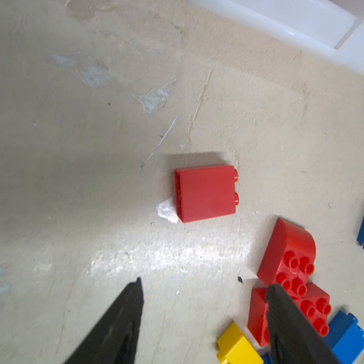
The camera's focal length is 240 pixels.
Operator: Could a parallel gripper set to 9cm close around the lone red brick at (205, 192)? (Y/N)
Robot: Y.
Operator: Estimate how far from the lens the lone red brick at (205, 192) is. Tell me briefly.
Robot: The camera is separated from the lone red brick at (205, 192) by 15.8cm.
